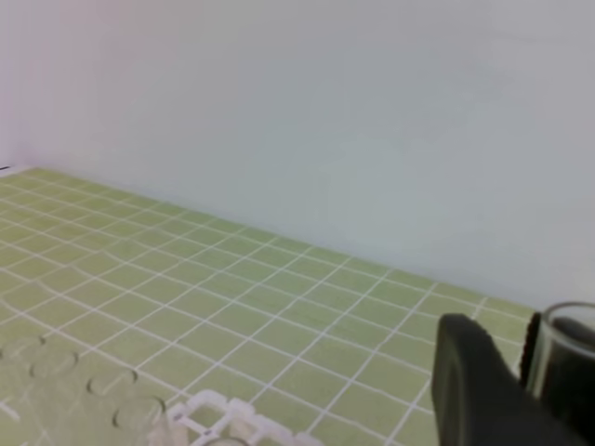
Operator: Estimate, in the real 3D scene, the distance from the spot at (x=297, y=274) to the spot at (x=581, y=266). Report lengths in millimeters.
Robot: The distance is about 253 mm.
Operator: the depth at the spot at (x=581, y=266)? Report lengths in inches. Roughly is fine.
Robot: Somewhere near 19 in.
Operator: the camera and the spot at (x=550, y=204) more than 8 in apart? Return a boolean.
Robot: true
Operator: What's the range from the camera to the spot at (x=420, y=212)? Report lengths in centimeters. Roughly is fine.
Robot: Approximately 55 cm.
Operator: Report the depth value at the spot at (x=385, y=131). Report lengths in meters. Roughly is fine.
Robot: Looks like 0.54 m.
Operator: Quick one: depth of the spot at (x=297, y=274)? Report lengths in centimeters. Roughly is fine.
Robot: It's about 56 cm away.
